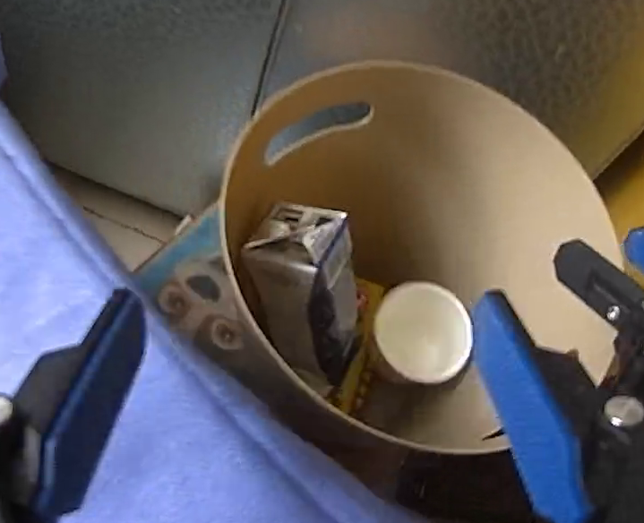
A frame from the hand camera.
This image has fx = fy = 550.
From the camera, how far is point (408, 294)? Tell me briefly. It's 15.1 inches away.
Say which is more distant from the camera: the white paper cup @ (425, 330) or the grey drink carton @ (299, 264). Tell me briefly. The white paper cup is deeper.
Length of the straight line joining the grey drink carton @ (299, 264) and the round beige bin @ (390, 77)? Tell me briefly. About 4.6 inches, straight-line.
